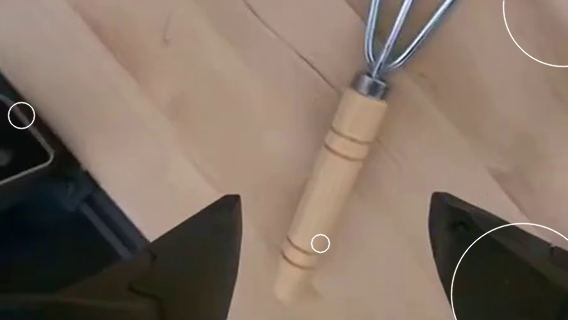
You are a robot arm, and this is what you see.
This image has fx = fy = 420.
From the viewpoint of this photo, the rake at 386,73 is 0.157 m away.
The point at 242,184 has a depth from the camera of 0.194 m.
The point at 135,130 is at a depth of 0.202 m.
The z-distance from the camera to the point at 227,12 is 0.169 m.
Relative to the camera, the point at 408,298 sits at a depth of 0.191 m.
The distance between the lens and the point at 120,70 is 0.194 m.
